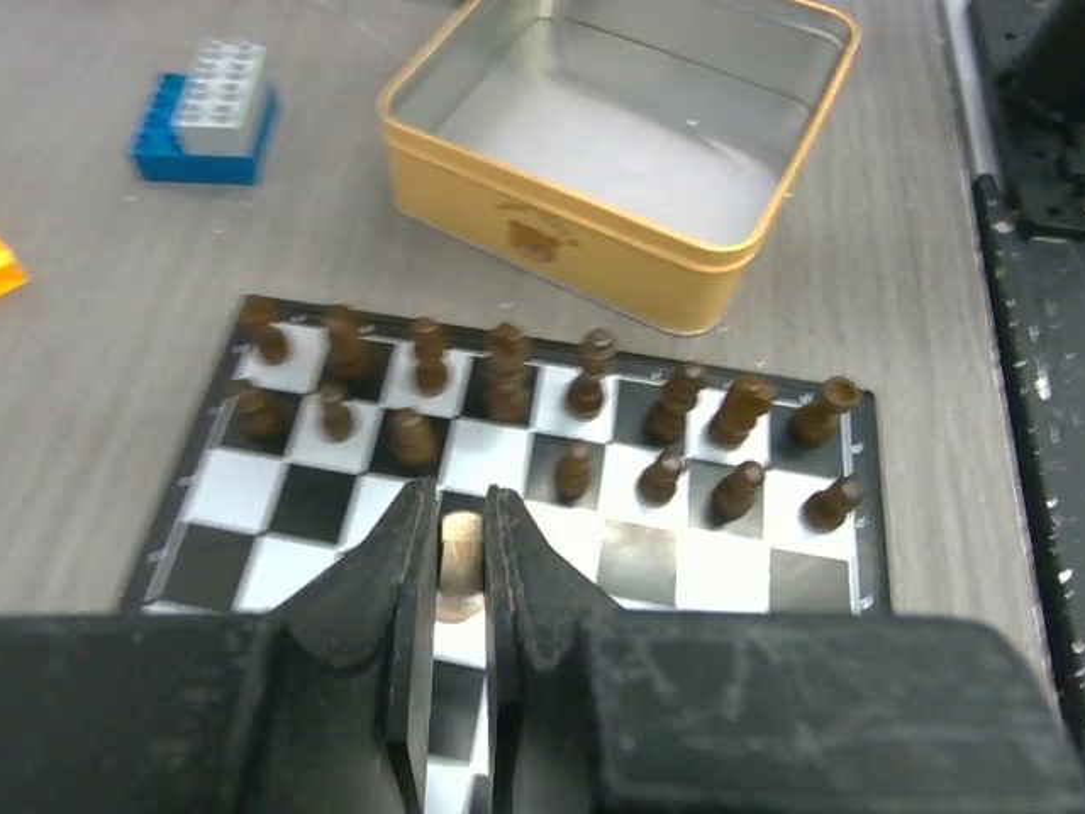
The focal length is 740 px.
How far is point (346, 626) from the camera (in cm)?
7.6
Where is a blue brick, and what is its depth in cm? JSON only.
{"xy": [161, 161], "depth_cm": 38.0}
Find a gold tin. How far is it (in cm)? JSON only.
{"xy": [602, 122], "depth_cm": 40.7}
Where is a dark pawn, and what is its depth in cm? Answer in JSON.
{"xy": [831, 504], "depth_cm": 26.6}
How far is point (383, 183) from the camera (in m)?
0.39
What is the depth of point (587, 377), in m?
0.28
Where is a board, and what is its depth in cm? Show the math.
Position in the image: (272, 504)
Opposite edges: (180, 457), (877, 457)
Span in the image = 877 − 180 = 697 px
True span ≈ 28.2 cm
Distance = focal length × true span ÷ span in the image = 740 × 28.2 ÷ 697 = 29.9 cm
